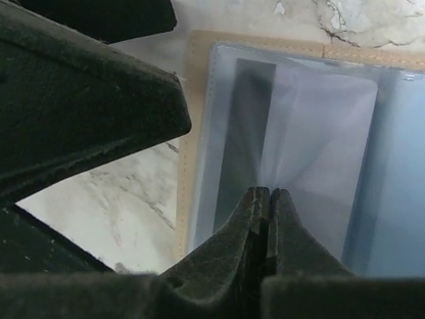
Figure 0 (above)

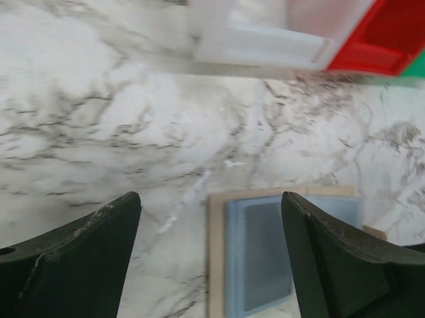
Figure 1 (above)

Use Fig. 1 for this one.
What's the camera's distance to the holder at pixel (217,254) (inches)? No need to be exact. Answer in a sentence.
The estimated depth of the holder at pixel (217,254) from the camera is 9 inches.
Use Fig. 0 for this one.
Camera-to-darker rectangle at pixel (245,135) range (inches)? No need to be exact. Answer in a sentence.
The range from the camera to the darker rectangle at pixel (245,135) is 6 inches.
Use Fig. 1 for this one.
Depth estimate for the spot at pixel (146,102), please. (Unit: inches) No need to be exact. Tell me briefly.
The depth of the spot at pixel (146,102) is 8 inches.
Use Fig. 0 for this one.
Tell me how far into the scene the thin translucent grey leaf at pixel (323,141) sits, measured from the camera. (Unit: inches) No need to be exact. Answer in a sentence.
The distance from the camera to the thin translucent grey leaf at pixel (323,141) is 6 inches.
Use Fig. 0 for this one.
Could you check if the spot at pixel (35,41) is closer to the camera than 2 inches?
nope
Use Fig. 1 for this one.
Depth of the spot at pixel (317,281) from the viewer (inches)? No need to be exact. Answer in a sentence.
The distance between the lens and the spot at pixel (317,281) is 4 inches.
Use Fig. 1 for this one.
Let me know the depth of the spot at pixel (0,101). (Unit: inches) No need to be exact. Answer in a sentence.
Relative to the camera, the spot at pixel (0,101) sits at a depth of 6 inches.
